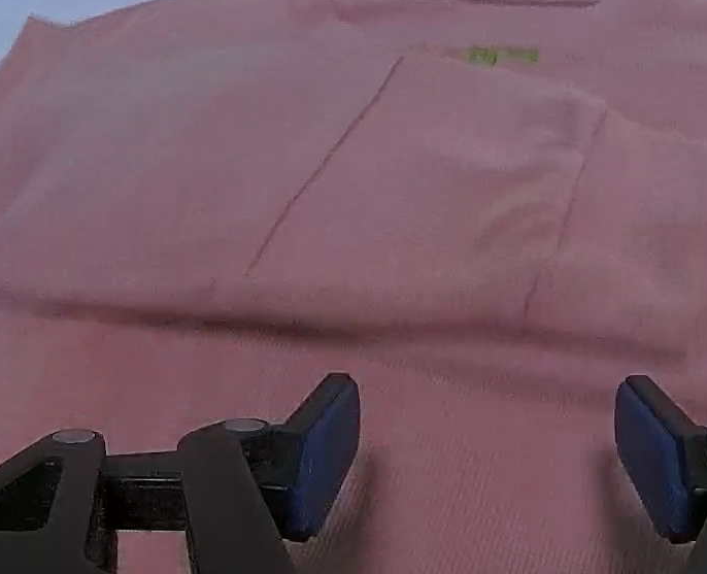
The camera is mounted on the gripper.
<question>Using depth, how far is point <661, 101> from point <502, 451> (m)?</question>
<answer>0.162 m.</answer>
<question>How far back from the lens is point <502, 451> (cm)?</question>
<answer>19.5 cm.</answer>
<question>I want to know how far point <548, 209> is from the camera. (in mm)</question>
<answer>246 mm.</answer>
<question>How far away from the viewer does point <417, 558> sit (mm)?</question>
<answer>179 mm.</answer>
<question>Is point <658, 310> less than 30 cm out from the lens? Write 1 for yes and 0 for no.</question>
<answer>1</answer>
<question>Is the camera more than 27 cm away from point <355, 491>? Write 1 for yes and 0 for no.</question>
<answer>0</answer>
